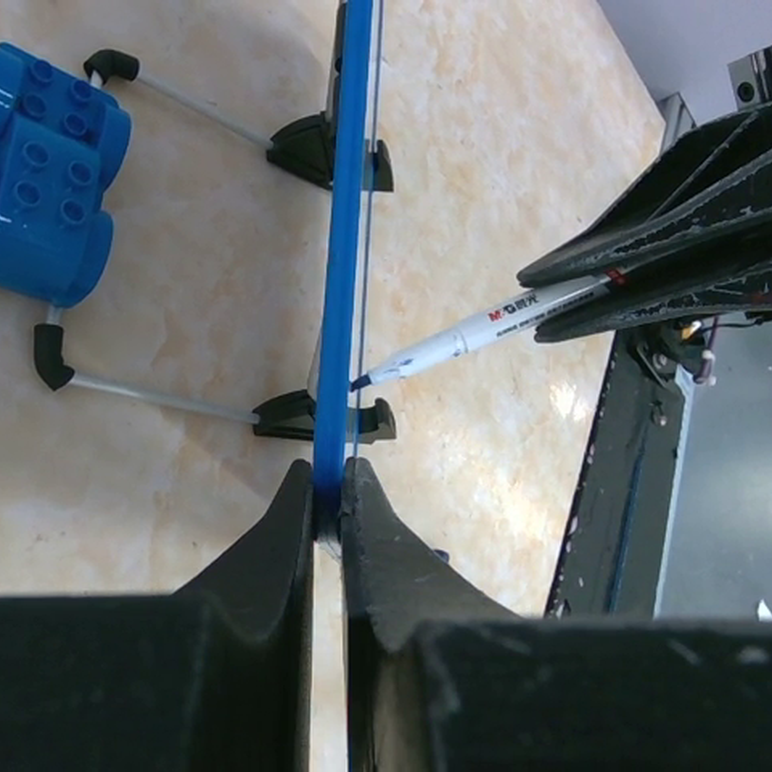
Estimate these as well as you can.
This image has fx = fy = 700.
Is the gripper's aim off the white marker near <517, 314> by no more than 4 centimetres?

no

How far in front of the end effector tip, along its axis, is the studded blue plastic block near <23, 224>? No need to be exact. Write numbers in words.

eleven centimetres

Ignoring left-right and up-down, how far ahead of the fingers along the gripper's axis is the white marker near <517, 314>? No need to be exact. Write numbers in words.

six centimetres

